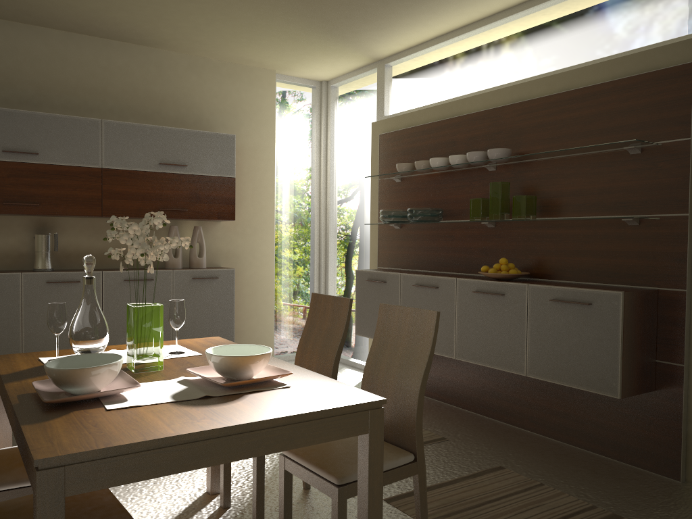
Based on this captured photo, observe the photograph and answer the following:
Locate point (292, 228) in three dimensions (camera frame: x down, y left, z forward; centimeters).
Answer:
(-33, 56, 635)

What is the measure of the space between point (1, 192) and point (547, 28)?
411 centimetres

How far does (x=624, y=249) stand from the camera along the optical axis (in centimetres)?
350

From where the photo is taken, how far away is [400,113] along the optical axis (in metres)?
5.43

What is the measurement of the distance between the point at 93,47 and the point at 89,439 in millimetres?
4511

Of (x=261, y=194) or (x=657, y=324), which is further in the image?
(x=261, y=194)

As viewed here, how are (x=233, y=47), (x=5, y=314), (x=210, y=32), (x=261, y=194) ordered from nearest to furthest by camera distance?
1. (x=5, y=314)
2. (x=210, y=32)
3. (x=233, y=47)
4. (x=261, y=194)

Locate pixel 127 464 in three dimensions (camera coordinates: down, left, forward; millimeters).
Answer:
(503, 536, 1469)

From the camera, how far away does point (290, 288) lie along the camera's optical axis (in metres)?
6.36

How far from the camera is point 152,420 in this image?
5.41ft

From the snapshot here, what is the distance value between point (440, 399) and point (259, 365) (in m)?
3.06

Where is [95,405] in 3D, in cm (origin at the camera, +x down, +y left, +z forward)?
(44, 75, 179)

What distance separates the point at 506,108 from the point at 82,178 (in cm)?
330

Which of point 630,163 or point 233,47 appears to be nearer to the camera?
point 630,163

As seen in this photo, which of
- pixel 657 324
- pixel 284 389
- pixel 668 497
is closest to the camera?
pixel 284 389

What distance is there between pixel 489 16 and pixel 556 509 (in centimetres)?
346

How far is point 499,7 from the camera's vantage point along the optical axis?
4368 mm

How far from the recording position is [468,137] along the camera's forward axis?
14.9ft

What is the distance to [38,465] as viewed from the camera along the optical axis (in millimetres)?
1354

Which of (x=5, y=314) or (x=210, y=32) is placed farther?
(x=210, y=32)

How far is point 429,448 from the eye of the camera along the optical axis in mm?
3735

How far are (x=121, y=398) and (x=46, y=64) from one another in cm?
406

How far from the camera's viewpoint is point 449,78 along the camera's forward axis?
4922mm
